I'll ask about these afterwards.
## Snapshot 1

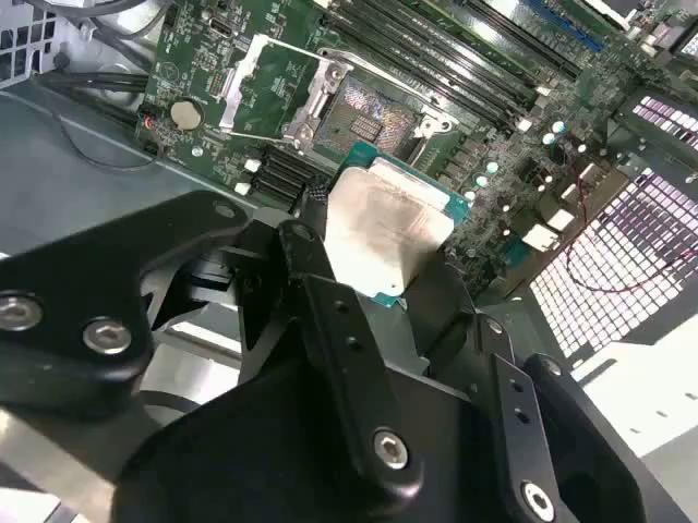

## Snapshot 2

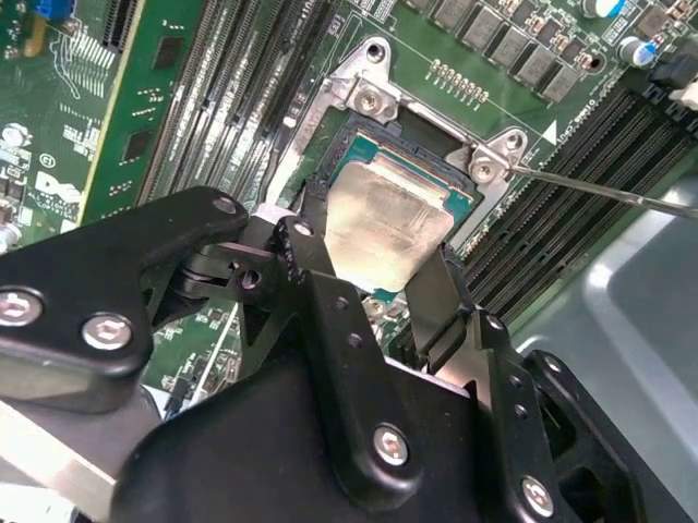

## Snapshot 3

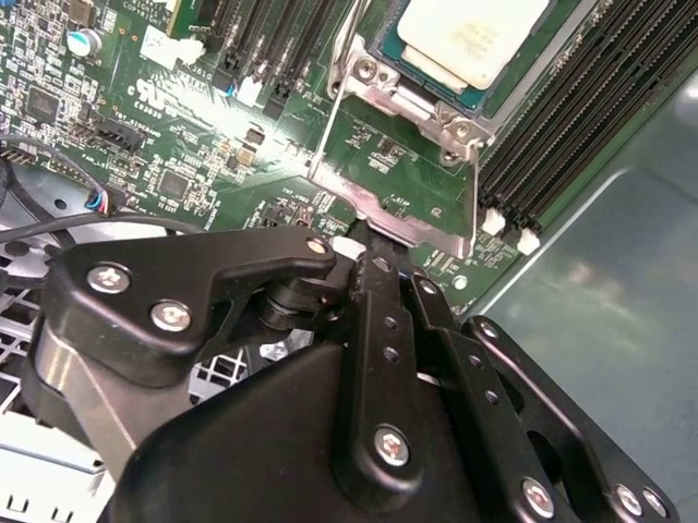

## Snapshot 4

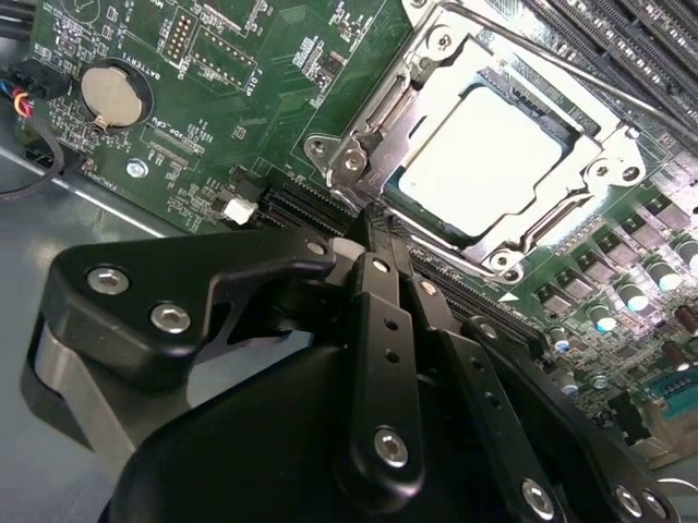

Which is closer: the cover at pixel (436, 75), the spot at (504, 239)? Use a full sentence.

Looking at the cover at pixel (436, 75) and the spot at (504, 239), what sits nearer the lens is the cover at pixel (436, 75).

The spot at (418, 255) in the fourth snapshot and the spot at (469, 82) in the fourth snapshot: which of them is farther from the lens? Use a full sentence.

When the spot at (418, 255) in the fourth snapshot and the spot at (469, 82) in the fourth snapshot are compared by camera distance, the farther is the spot at (418, 255) in the fourth snapshot.

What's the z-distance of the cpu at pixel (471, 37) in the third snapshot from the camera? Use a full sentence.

The cpu at pixel (471, 37) in the third snapshot lies at roughly 0.156 meters from the camera.

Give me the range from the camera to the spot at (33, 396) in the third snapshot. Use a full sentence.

The spot at (33, 396) in the third snapshot has a depth from the camera of 0.075 meters.

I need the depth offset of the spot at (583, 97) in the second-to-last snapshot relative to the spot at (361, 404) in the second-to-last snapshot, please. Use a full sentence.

The range offset of the spot at (583, 97) in the second-to-last snapshot beyond the spot at (361, 404) in the second-to-last snapshot is 0.106 meters.

